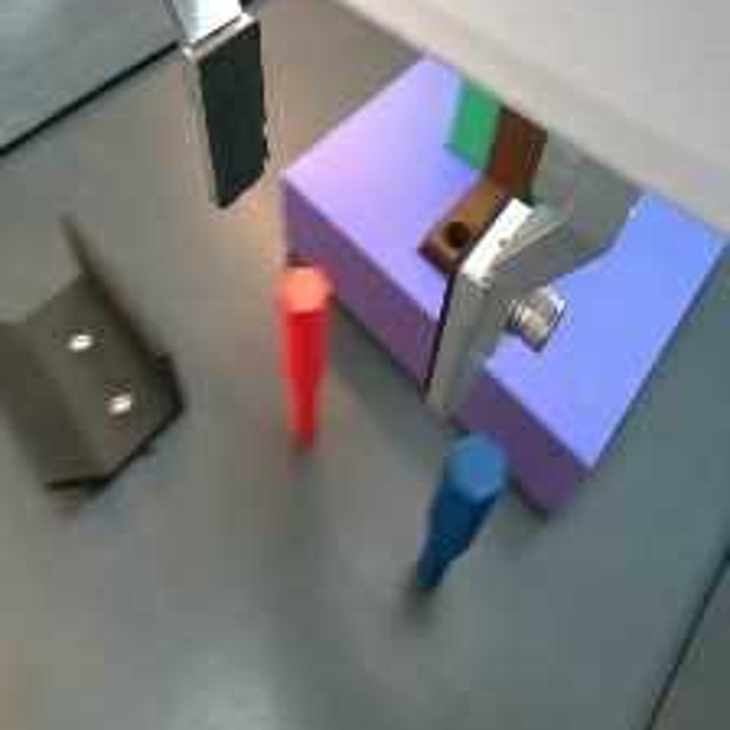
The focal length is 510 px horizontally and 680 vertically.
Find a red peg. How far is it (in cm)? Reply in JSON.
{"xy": [301, 291], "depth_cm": 24.0}
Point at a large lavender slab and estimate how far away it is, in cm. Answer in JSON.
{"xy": [360, 206], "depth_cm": 33.1}
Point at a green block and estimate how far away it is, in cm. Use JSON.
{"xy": [477, 118], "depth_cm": 32.8}
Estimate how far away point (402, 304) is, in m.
0.309
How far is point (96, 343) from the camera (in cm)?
34.4
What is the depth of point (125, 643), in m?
0.269
